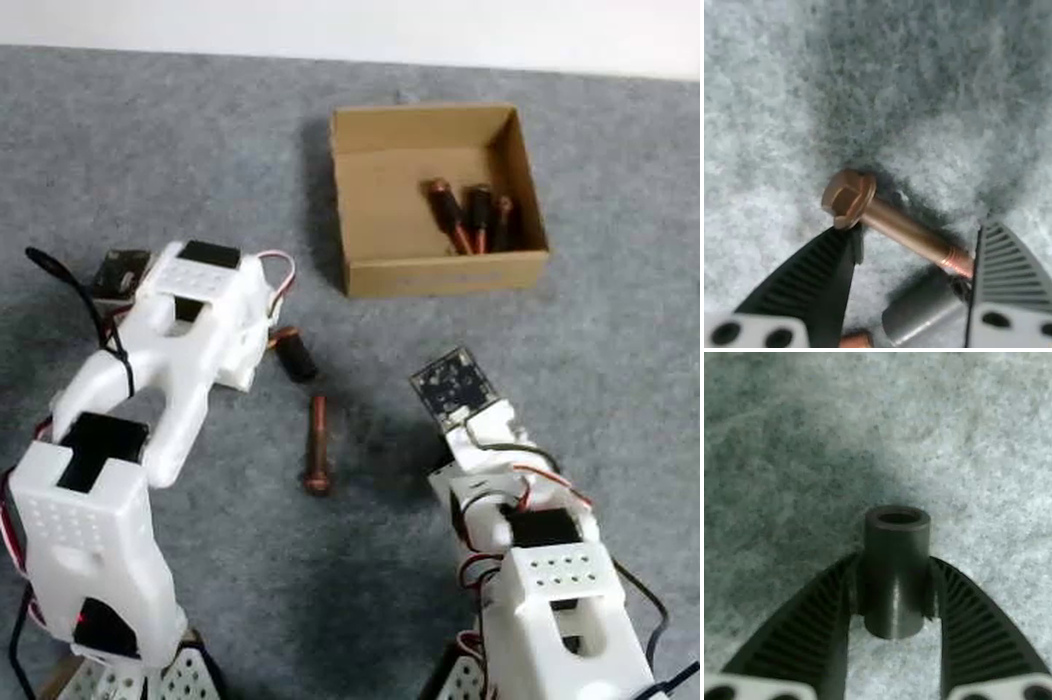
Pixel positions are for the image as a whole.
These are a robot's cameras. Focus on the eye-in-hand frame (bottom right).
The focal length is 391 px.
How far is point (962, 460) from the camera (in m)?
0.136
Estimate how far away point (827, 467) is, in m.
0.125
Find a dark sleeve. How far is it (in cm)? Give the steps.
Position in the image: (899, 538)
Edges: (896, 505), (896, 638)
Apparent size = 638 - 505 = 133 px
Real size ≈ 3.7 cm
Depth = focal length · real size / apparent size = 391 · 3.7 / 133 = 10.9 cm
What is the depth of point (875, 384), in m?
0.132
